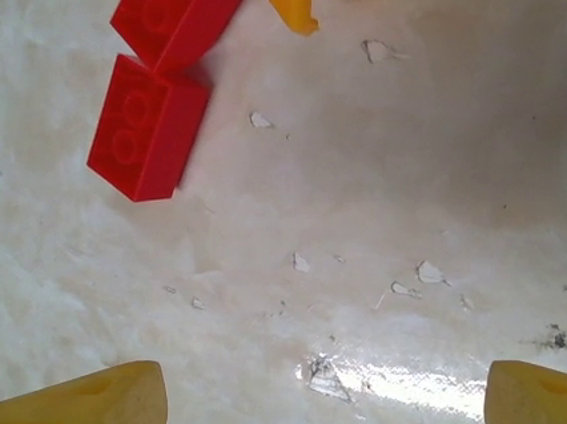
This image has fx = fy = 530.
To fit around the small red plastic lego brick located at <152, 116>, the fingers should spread 0.04 meters.
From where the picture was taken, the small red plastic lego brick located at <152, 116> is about 0.19 meters away.
